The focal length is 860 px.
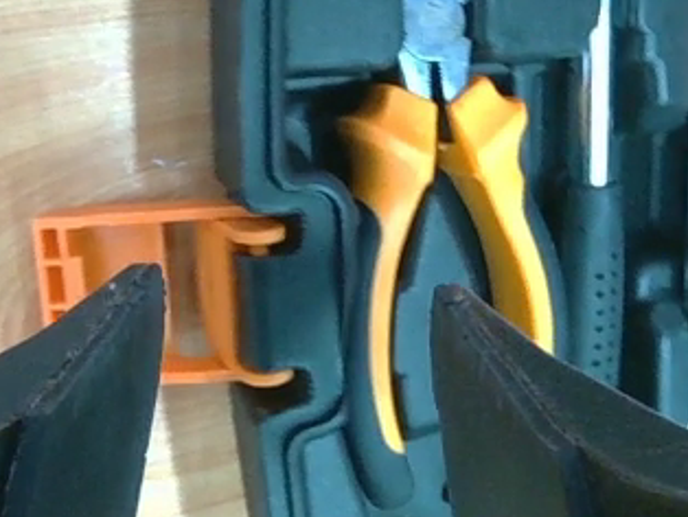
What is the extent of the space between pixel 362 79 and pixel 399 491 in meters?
0.089

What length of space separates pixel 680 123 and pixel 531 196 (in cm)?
4.2

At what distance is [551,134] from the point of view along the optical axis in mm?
195

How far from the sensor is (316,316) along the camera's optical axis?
16.5 cm

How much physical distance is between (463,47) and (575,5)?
0.027 m

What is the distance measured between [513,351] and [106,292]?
2.44 inches

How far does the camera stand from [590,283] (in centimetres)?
20.6

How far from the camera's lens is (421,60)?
17.4cm

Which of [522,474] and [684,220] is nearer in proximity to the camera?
[522,474]

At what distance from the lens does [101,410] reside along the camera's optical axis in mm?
102

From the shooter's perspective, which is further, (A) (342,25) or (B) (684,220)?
(B) (684,220)

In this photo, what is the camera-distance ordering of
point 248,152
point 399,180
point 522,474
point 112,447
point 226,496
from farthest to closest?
point 226,496 → point 399,180 → point 248,152 → point 112,447 → point 522,474

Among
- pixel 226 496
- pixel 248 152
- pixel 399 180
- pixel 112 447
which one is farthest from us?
pixel 226 496

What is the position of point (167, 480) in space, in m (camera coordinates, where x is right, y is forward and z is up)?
(-0.040, 0.195, -0.050)

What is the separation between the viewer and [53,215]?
164mm

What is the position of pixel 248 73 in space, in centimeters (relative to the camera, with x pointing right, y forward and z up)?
(-1.7, 14.8, 3.3)

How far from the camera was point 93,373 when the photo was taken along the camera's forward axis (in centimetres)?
9.8

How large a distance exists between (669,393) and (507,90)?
0.289ft

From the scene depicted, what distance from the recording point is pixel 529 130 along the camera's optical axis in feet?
0.622

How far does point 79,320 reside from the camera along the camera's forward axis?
0.116 metres

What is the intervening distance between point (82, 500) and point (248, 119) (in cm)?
7.6

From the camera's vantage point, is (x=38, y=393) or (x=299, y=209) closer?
(x=38, y=393)

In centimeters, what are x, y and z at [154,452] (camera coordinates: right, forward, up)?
(-4.2, 19.1, -4.3)
